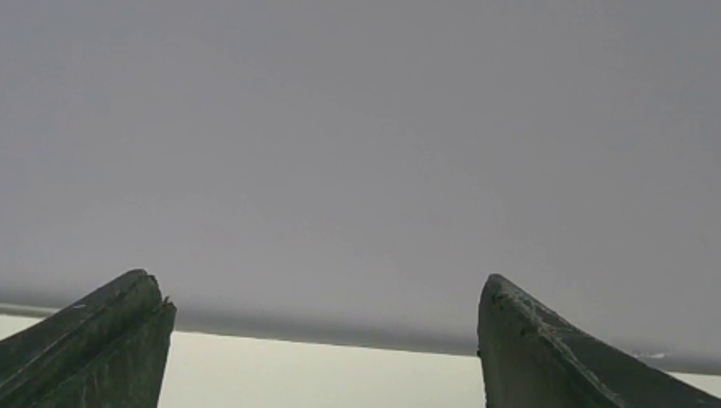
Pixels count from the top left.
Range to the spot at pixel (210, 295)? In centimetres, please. 59.8 centimetres.
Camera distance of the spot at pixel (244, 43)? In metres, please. 0.451 metres.
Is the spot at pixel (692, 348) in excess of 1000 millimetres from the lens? No.
